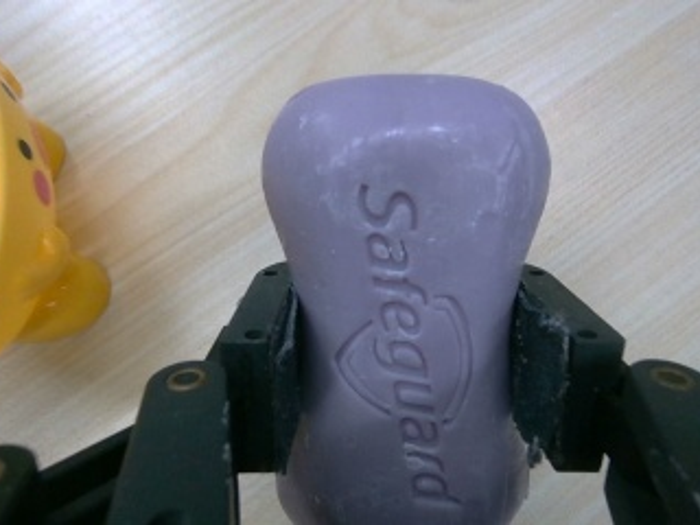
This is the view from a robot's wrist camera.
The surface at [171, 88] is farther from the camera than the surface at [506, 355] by 105 millimetres.
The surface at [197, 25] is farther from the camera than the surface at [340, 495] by 115 millimetres.
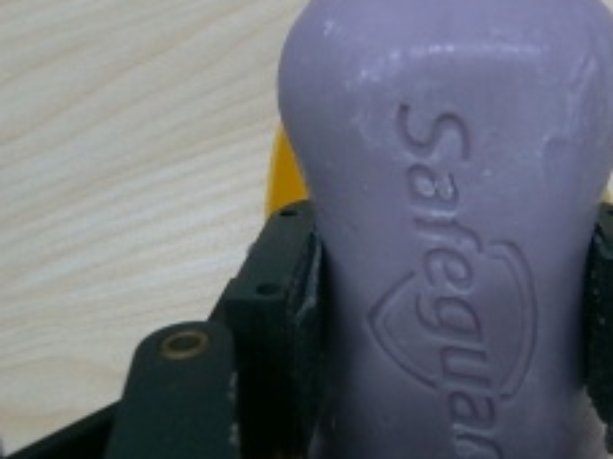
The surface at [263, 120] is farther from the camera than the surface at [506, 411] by 122 millimetres.
